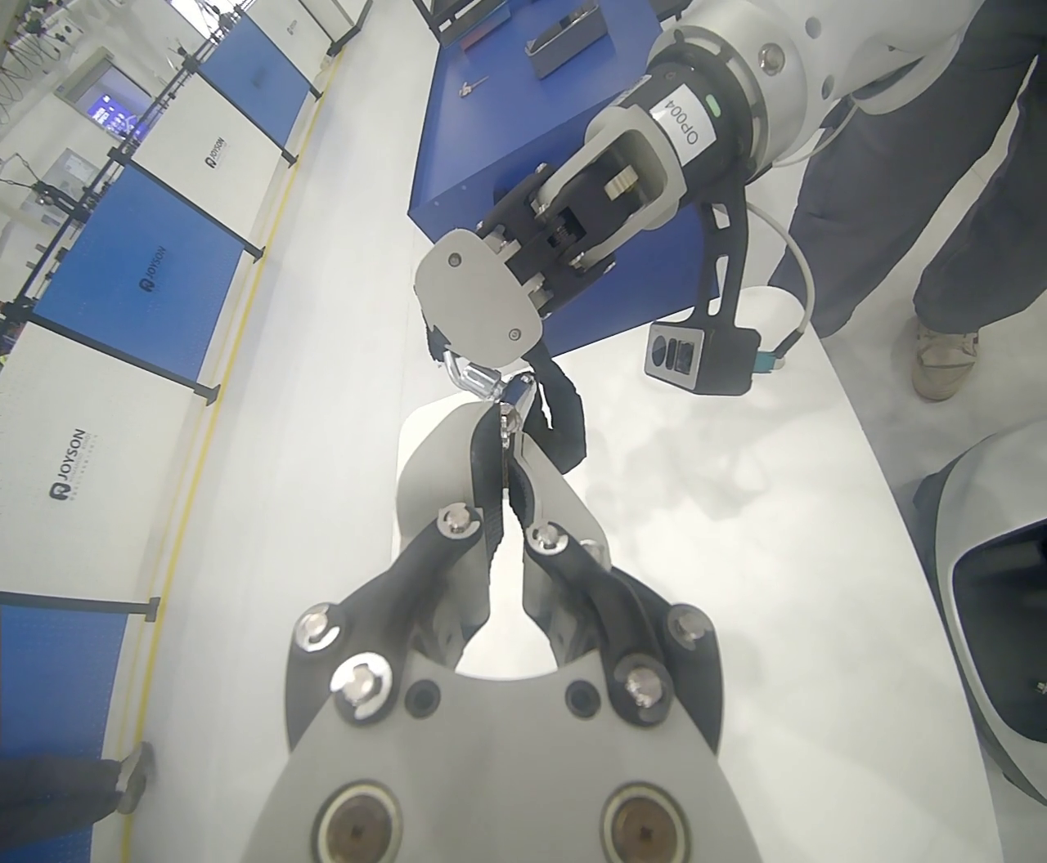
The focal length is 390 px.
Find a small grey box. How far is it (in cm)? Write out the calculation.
Position in the image: (572, 34)
Edges: (532, 62), (602, 14)
Span in the image = sqrt((602 - 532)^2 + (62 - 14)^2) = 85 px
Actual span ≈ 11.8 cm
Depth = focal length * actual span / span in the image = 390 * 11.8 / 85 = 54.1 cm
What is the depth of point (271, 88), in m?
3.88
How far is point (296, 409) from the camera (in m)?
2.20
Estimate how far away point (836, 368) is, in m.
0.94
